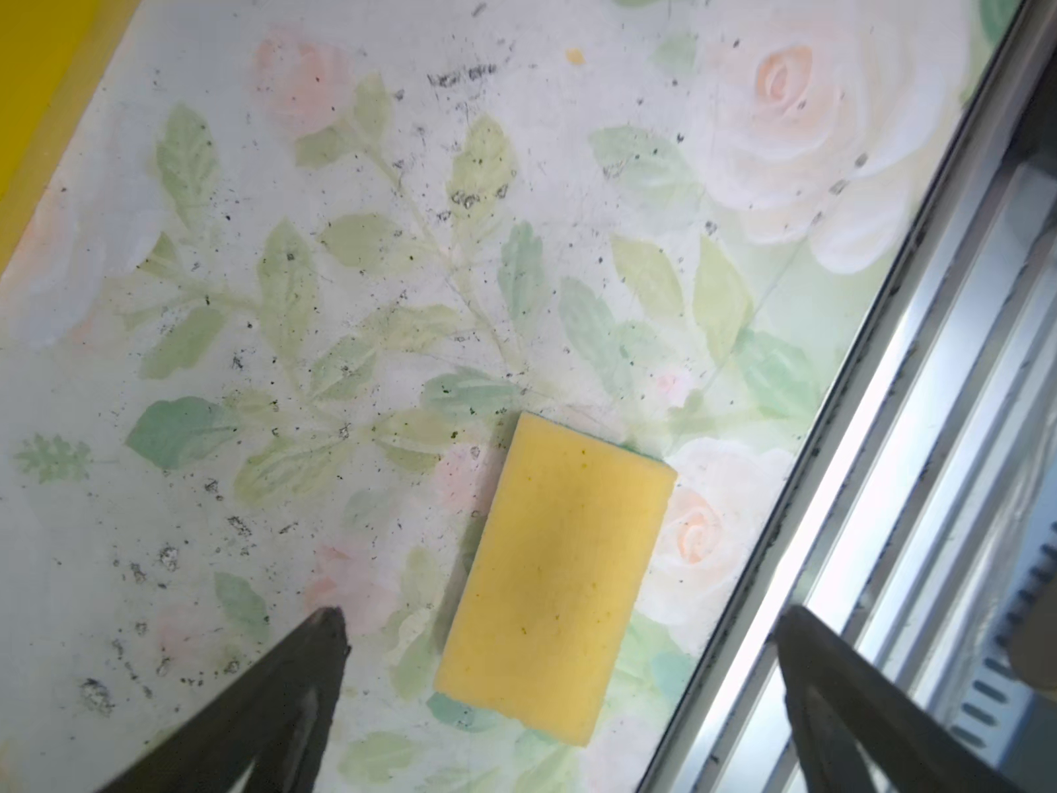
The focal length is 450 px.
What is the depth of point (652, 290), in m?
0.205
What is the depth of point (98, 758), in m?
0.208
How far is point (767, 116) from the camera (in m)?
0.204
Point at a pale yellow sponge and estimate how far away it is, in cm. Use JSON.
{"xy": [581, 493], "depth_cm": 18.5}
